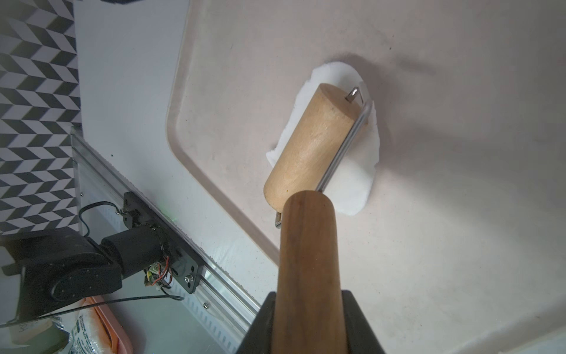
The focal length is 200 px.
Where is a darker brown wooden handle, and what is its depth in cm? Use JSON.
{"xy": [309, 327], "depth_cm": 6.3}
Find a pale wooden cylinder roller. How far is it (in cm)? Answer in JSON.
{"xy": [329, 117], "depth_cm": 11.9}
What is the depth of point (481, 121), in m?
0.13
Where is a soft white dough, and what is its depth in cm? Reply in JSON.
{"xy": [348, 188], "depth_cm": 15.8}
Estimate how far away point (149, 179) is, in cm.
32.5
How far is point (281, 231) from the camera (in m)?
0.09
